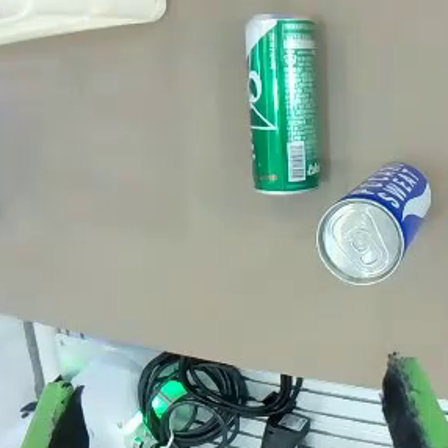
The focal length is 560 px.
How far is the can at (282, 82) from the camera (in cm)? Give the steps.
Real size ≈ 12.8 cm
Edge pixels: (280, 15), (286, 194)
Size in pixels = √((286 − 280)² + (194 − 15)²) = 179 px
Depth = focal length × real size ÷ size in pixels = 560 × 12.8 ÷ 179 = 40.0 cm
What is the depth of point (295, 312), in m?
0.46
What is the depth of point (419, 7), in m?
0.38
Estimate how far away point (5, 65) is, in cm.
49.8
